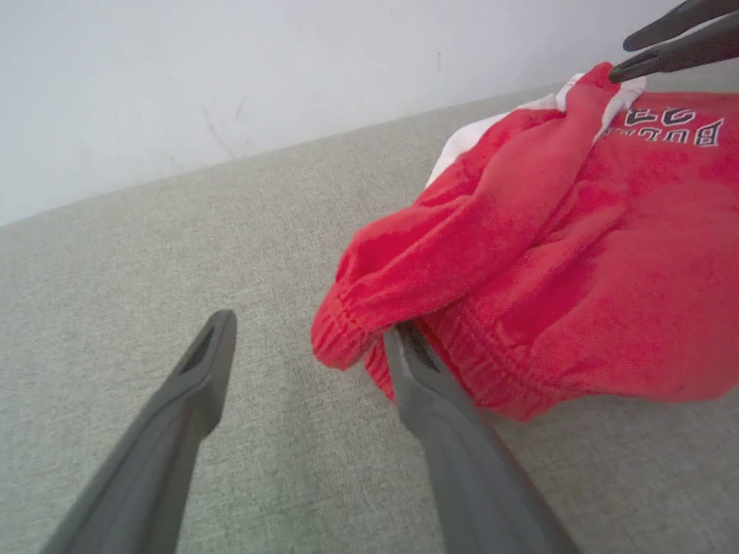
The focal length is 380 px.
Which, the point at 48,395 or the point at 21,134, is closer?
the point at 48,395

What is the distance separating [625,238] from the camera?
0.456 feet

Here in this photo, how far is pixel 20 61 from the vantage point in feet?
0.90

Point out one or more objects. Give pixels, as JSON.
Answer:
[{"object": "garment", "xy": [564, 253]}]

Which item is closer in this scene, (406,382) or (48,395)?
(406,382)

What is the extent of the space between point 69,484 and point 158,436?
11.1cm

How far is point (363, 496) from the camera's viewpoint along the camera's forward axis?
0.388 feet

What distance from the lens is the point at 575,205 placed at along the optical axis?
15.3 cm

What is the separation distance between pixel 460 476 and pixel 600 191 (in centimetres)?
13.8

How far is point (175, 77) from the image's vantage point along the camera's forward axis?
332mm

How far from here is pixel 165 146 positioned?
1.227ft

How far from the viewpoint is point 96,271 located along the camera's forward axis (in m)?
0.21

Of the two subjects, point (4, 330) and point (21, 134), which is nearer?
point (4, 330)

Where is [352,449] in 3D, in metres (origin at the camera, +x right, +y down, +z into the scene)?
(-0.006, 0.057, 0.127)

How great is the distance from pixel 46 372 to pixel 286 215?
144 mm

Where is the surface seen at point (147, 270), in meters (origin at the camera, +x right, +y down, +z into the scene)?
(-0.125, -0.004, 0.200)

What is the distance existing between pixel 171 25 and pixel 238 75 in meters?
0.07

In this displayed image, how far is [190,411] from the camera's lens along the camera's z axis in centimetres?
7.2
